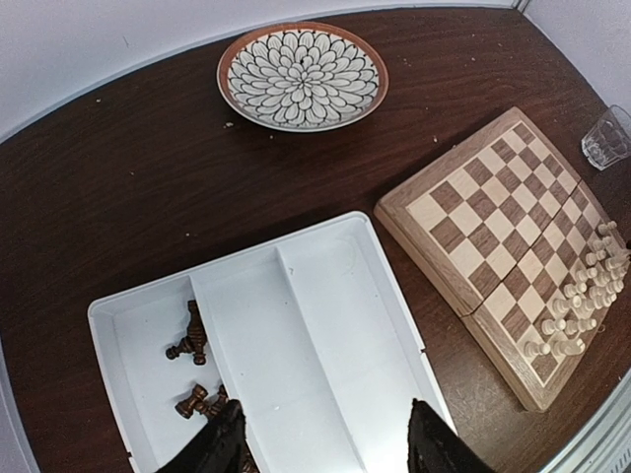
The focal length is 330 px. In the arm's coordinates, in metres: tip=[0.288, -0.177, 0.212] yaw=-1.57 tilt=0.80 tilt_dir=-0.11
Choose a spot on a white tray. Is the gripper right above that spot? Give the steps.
White tray: at (316, 347)
Spot straight below the gripper: (303, 385)
Error right in the picture ~ 0.011 m
Error up in the picture ~ 0.036 m
Picture right, in the arm's axes = (cos(yaw), sin(yaw)) = (cos(-1.57), sin(-1.57)) = (0.001, -1.000)
Picture up, in the arm's axes = (-sin(yaw), cos(yaw)) = (1.000, 0.001)
Move = error right * picture right + error up * picture up = 0.011 * (0.001, -1.000) + 0.036 * (1.000, 0.001) = (0.036, -0.011) m
New position = tip + move = (0.288, -0.177) + (0.036, -0.011) = (0.324, -0.188) m
Distance to move = sqrt(0.036**2 + (-0.011)**2) = 0.038 m
Lined up (within 0.02 m)? 0.038 >= 0.02, so no
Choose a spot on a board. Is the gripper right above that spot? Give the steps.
Board: at (498, 219)
Spot straight below the gripper: (303, 385)
Error right in the picture ~ 0.205 m
Error up in the picture ~ 0.162 m
Picture right, in the arm's axes = (cos(yaw), sin(yaw)) = (cos(-1.57), sin(-1.57)) = (0.001, -1.000)
Picture up, in the arm's axes = (-sin(yaw), cos(yaw)) = (1.000, 0.001)
Move = error right * picture right + error up * picture up = 0.205 * (0.001, -1.000) + 0.162 * (1.000, 0.001) = (0.162, -0.205) m
New position = tip + move = (0.288, -0.177) + (0.162, -0.205) = (0.450, -0.382) m
Distance to move = sqrt(0.162**2 + (-0.205)**2) = 0.261 m
Lined up (within 0.02 m)? 0.261 >= 0.02, so no
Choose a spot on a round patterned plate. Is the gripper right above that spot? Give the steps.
Round patterned plate: at (308, 76)
Spot straight below the gripper: (303, 385)
Error right in the picture ~ -0.006 m
Error up in the picture ~ 0.360 m
Picture right, in the arm's axes = (cos(yaw), sin(yaw)) = (cos(-1.57), sin(-1.57)) = (0.001, -1.000)
Picture up, in the arm's axes = (-sin(yaw), cos(yaw)) = (1.000, 0.001)
Move = error right * picture right + error up * picture up = -0.006 * (0.001, -1.000) + 0.360 * (1.000, 0.001) = (0.360, 0.006) m
New position = tip + move = (0.288, -0.177) + (0.360, 0.006) = (0.648, -0.171) m
Distance to move = sqrt(0.360**2 + 0.006**2) = 0.360 m
Lined up (within 0.02 m)? 0.360 >= 0.02, so no
